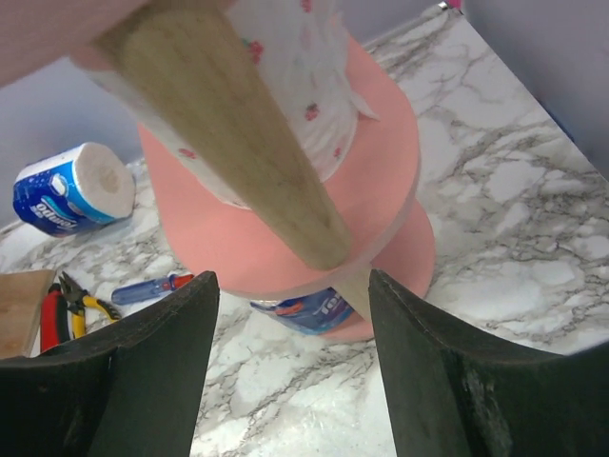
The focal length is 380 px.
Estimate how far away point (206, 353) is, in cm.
13.1
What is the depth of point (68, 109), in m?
0.504
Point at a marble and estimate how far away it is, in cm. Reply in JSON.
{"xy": [510, 195], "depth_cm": 37.8}
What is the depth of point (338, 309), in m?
0.318
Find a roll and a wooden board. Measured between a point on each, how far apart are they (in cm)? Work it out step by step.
Roll: at (77, 190), depth ≈ 46.6 cm
Wooden board: at (24, 290), depth ≈ 54.2 cm
Offset in the image plane ≈ 18.8 cm
Depth offset = 54.2 − 46.6 = 7.6 cm
Total distance = √(offset in the image plane² + depth offset²) = √(18.8² + 7.6²) = 20.3 cm
